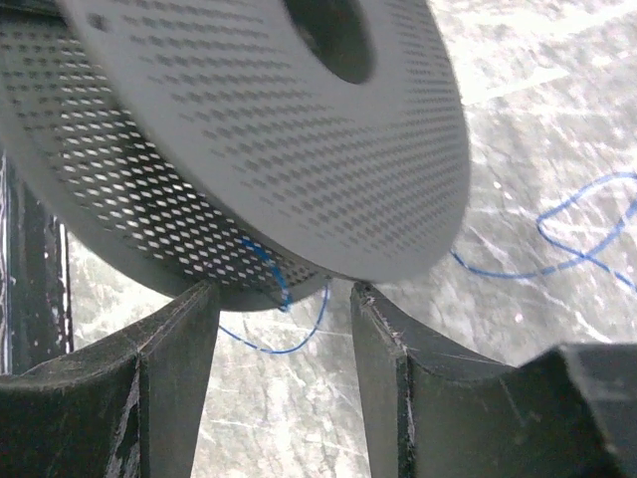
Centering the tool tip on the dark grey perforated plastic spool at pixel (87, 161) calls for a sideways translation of 2.6 inches left.
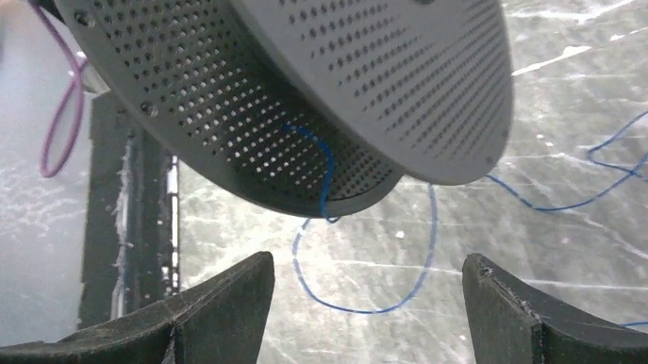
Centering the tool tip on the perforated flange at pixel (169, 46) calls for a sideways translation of 2.7 inches left.
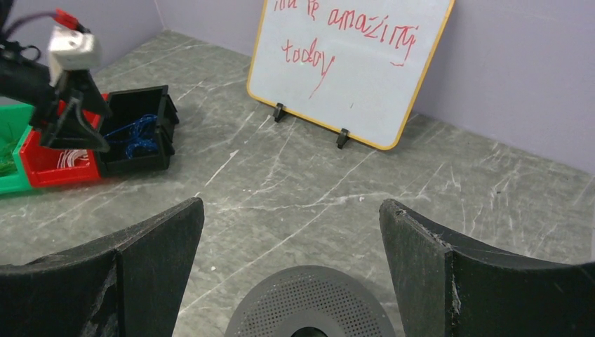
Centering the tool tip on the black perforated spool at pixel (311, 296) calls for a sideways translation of 0.6 inches right.
